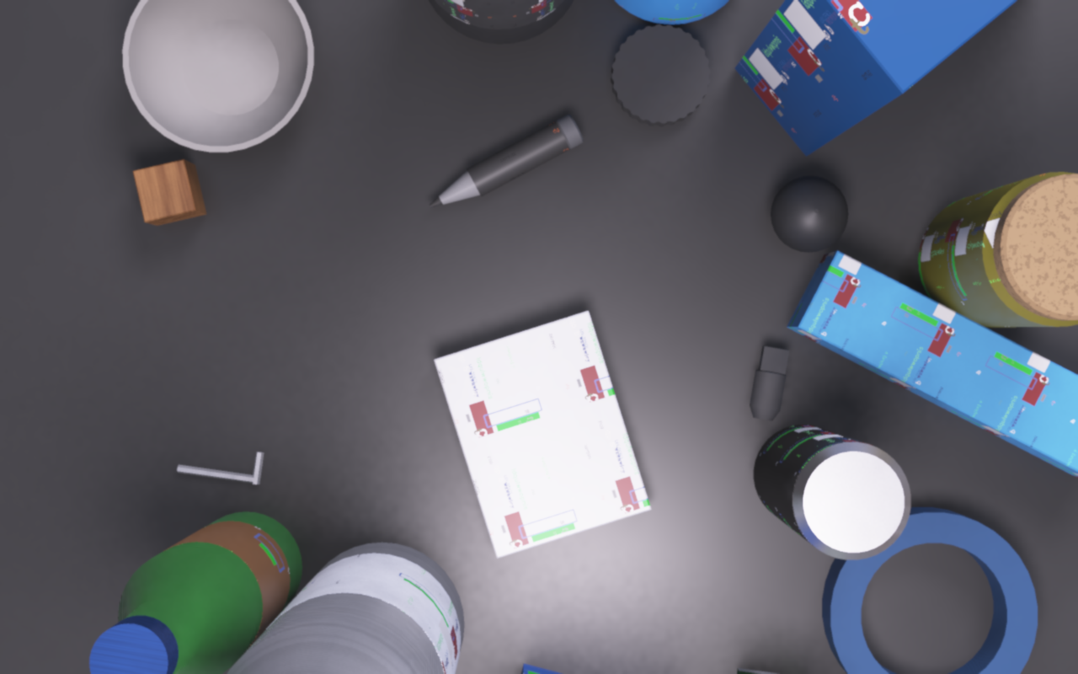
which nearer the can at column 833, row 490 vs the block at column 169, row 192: The can.
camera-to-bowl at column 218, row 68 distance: 80 cm.
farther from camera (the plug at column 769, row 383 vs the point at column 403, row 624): The plug at column 769, row 383.
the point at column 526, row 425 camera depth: 79 cm.
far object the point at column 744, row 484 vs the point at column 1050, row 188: The point at column 744, row 484.
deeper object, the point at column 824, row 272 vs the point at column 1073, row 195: The point at column 824, row 272.
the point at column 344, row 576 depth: 70 cm.
